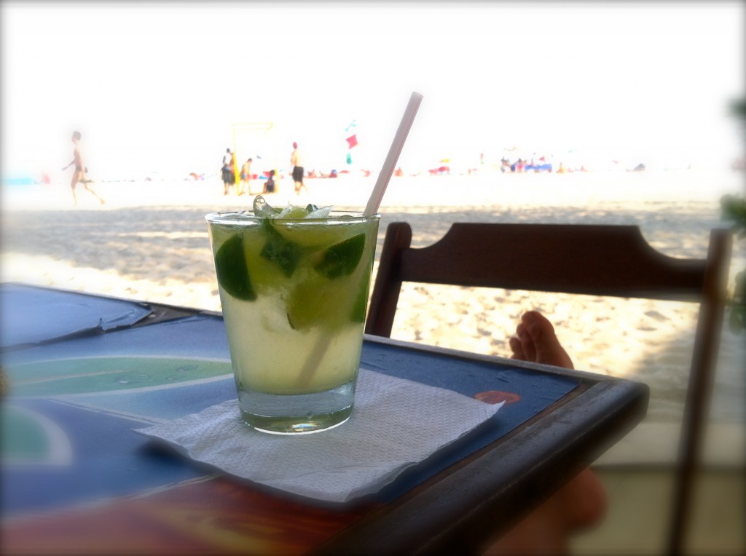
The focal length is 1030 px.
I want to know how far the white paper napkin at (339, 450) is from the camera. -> 46.6cm.
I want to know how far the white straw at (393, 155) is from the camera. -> 54.1cm.
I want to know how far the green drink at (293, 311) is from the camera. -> 49.5cm.
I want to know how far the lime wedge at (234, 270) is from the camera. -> 50.1cm.
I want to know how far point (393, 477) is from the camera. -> 43.5cm.
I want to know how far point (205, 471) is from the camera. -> 45.2cm.
